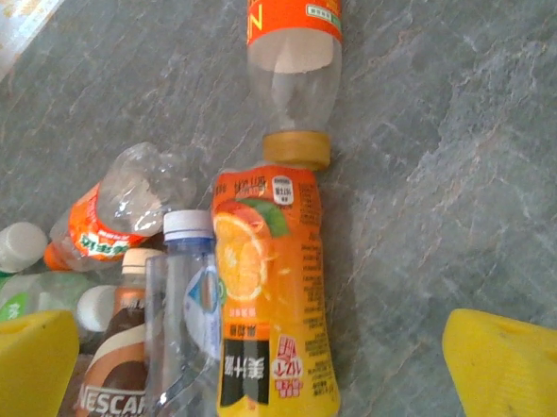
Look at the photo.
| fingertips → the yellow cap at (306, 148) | 13 centimetres |
